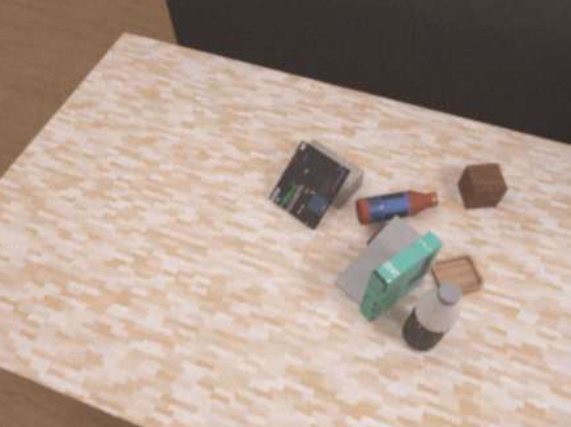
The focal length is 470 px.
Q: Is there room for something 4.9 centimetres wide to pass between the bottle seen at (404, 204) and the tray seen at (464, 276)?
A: Yes.
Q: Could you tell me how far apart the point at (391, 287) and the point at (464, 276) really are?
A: 20.9 centimetres.
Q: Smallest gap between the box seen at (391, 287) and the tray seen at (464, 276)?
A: 2.8 centimetres.
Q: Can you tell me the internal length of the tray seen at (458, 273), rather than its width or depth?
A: 6.8 centimetres.
